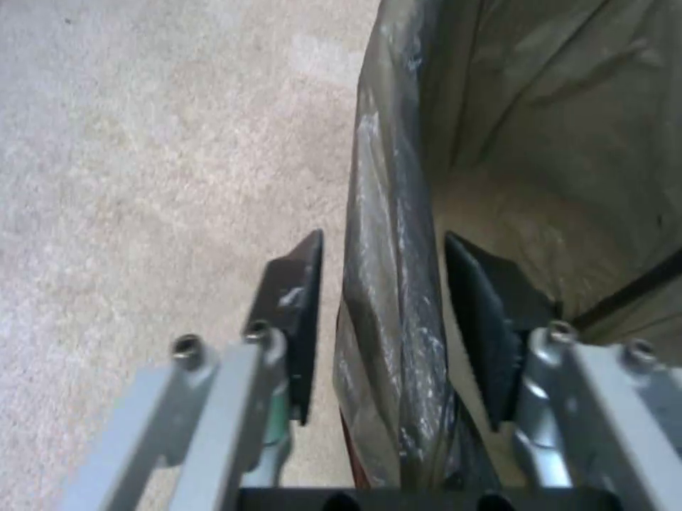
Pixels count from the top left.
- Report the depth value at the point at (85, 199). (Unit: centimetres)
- ~29.7 centimetres
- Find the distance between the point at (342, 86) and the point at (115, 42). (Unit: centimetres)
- ~23.3 centimetres
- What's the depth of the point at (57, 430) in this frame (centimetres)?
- ~24.7 centimetres
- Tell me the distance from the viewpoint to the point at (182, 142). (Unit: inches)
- ~12.8 inches
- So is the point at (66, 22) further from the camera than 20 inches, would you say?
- No
